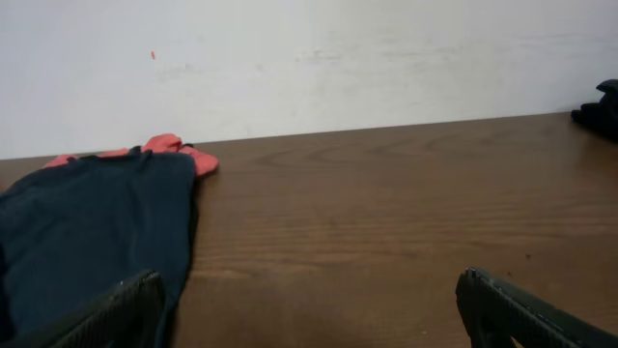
[request] So is the spot at pixel x=191, y=320 further from the camera than 10cm, would you say? Reply YES or NO.
[reply] YES
[request] Camera distance of the spot at pixel x=416, y=275? Reply in plain English.
[reply] I'd estimate 31.0cm.
[request] Does the spot at pixel x=331, y=83 or the spot at pixel x=69, y=209 sit farther from the camera? Reply in plain English.
[reply] The spot at pixel x=331, y=83, I'd say.
[request] depth of the spot at pixel x=107, y=116
Reply in plain English.
[reply] 58.0cm from the camera.
[request] From where this photo was taken, how far away is the spot at pixel x=221, y=219? Reply in plain English.
[reply] 40.1cm from the camera.
[request] What depth does the camera see the spot at pixel x=344, y=287 at? Reply in plain English.
[reply] It's roughly 30.1cm from the lens.
[request] Work out how far the spot at pixel x=107, y=116 is from the spot at pixel x=191, y=320. Reply in plain English.
[reply] I get 47.2cm.
